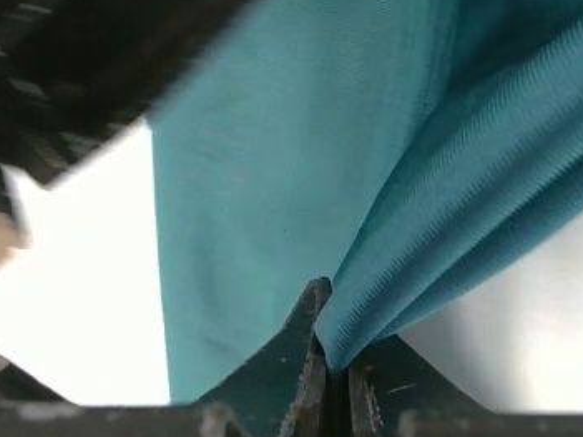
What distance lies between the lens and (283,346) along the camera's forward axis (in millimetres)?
102

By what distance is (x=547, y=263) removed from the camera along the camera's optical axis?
16.1 cm

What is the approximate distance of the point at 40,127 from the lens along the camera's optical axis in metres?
0.104

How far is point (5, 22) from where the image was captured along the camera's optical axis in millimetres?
98

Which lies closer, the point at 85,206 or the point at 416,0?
the point at 416,0

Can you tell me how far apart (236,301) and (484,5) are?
4.59 inches

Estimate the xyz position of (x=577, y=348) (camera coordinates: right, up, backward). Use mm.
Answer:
(76, -35, -167)

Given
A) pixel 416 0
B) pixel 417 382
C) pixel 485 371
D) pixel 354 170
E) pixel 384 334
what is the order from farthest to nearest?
pixel 485 371, pixel 354 170, pixel 416 0, pixel 384 334, pixel 417 382

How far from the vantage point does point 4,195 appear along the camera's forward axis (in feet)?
0.322

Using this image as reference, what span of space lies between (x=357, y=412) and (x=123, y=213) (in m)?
0.190

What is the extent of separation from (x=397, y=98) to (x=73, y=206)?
0.168 m

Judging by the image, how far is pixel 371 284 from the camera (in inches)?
4.71

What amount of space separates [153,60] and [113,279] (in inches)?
6.93

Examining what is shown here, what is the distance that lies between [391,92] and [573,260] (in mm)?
63

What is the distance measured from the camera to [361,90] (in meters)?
0.150

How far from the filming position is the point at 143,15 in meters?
0.111

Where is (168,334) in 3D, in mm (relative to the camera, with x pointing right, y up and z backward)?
(-43, -40, -231)

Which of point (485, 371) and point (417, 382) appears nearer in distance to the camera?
point (417, 382)

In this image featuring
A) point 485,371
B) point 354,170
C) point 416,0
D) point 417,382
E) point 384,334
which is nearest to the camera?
point 417,382

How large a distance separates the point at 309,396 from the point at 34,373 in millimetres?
314

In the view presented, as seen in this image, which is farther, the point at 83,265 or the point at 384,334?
the point at 83,265

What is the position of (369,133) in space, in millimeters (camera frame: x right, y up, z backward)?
(18, 20, -152)

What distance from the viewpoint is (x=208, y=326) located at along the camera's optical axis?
21.8cm
